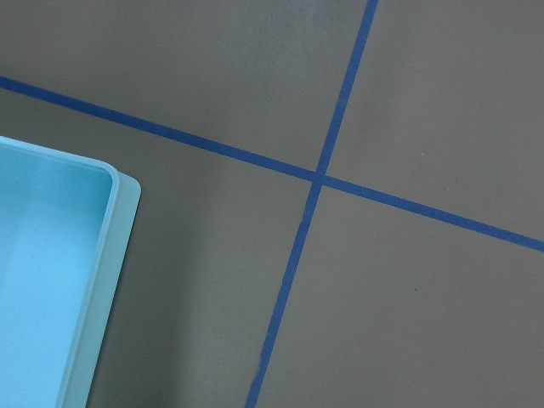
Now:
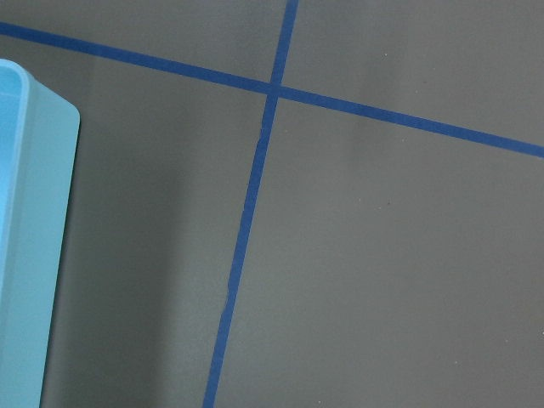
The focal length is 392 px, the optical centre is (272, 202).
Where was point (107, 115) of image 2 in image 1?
[165, 190]
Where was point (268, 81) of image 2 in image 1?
[314, 169]
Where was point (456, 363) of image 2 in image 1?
out of view
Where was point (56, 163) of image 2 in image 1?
[120, 238]
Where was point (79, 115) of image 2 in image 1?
[140, 188]
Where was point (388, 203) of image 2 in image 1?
[415, 289]
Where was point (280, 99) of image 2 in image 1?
[323, 187]
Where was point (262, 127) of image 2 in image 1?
[305, 210]
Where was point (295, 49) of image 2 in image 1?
[341, 143]
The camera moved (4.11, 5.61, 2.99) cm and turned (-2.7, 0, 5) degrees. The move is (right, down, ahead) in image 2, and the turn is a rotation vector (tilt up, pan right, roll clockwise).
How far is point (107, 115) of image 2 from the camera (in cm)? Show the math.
In image 1: (165, 190)
Lens distortion: small
Corrected for the turn = (165, 190) rotated by (2.7, 0, -5) degrees = (163, 181)
Shift in y = 181 - 115 = 66 px
Pixels from centre = 181 - 202 = -21 px
Depth = (focal length × move down - pixels from centre × move ahead) / shift = (392 × 5.61 - (-21) × 2.99) / 66 = (2199.12 - (-62.79)) / 66 = 2261.91 / 66 = 34.3 cm
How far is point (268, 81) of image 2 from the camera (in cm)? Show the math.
In image 1: (314, 169)
Lens distortion: small
Corrected for the turn = (314, 169) rotated by (2.7, 0, -5) degrees = (310, 147)
Shift in y = 147 - 81 = 66 px
Pixels from centre = 147 - 202 = -55 px
Depth = (focal length × move down - pixels from centre × move ahead) / shift = (392 × 5.61 - (-55) × 2.99) / 66 = (2199.12 - (-164.45)) / 66 = 2363.57 / 66 = 35.8 cm
